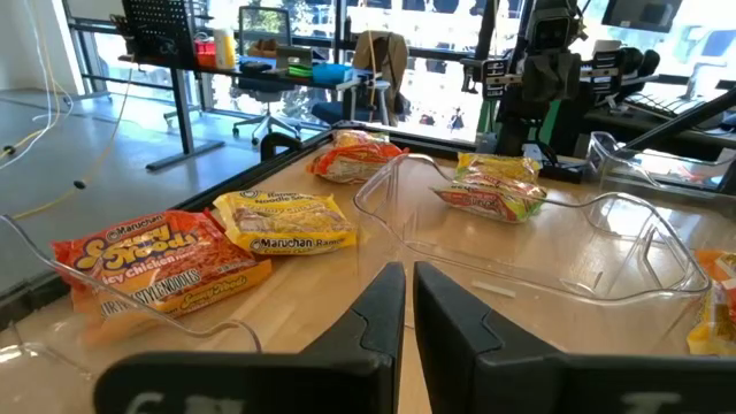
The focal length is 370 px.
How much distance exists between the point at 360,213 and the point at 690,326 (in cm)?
37.9

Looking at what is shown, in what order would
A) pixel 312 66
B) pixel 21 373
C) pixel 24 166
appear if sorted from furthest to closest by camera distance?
pixel 24 166 → pixel 312 66 → pixel 21 373

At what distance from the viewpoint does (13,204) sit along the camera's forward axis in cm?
213.1

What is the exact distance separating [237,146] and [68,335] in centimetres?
327.4

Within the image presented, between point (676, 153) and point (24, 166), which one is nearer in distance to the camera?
point (676, 153)

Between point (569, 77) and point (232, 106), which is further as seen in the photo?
point (232, 106)

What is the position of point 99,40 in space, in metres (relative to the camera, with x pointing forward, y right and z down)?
(3.880, -2.868, -1.795)

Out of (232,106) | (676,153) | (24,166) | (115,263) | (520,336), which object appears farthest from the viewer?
(232,106)

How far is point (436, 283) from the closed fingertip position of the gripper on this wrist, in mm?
22

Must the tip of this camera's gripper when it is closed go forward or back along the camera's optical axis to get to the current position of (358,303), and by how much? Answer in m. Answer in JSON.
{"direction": "back", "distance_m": 0.033}

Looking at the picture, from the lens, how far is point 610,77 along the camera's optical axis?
544mm

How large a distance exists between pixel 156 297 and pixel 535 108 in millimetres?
623

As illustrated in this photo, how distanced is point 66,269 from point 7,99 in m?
5.095

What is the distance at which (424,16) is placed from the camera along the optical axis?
3.137 m

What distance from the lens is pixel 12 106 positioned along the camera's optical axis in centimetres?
373.3

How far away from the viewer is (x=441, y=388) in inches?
2.99

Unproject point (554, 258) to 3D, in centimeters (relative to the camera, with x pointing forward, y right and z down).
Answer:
(45.7, 22.6, 5.8)

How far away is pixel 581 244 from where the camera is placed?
0.489 meters

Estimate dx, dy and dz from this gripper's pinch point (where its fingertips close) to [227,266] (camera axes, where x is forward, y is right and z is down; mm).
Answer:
(232, -143, 32)

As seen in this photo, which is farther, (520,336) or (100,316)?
(100,316)

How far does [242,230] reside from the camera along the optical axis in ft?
1.220

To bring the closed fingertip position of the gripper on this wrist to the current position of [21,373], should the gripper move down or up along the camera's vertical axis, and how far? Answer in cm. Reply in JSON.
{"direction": "down", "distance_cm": 9.2}

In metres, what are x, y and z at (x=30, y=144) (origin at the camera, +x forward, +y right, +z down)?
(2.919, -2.704, -0.528)

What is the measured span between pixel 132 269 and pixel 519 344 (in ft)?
1.099

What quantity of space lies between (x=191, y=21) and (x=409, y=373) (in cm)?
237.3

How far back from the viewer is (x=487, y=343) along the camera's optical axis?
0.200 feet

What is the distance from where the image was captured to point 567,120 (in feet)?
3.494
